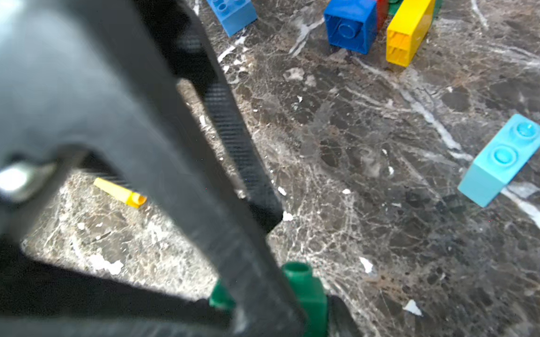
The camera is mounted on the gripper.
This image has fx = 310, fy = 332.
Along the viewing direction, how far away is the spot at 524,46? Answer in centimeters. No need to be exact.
The depth is 20 centimeters.
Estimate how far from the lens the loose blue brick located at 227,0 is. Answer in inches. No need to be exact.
Around 11 inches.
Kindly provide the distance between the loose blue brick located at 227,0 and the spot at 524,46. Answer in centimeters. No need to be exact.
Around 22 centimeters, point to point.
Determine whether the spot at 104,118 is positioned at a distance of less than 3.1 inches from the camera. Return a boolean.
true
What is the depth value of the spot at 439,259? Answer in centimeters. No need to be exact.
The spot at 439,259 sits about 18 centimeters away.
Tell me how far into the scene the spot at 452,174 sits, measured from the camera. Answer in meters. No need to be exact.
The depth is 0.19 meters.
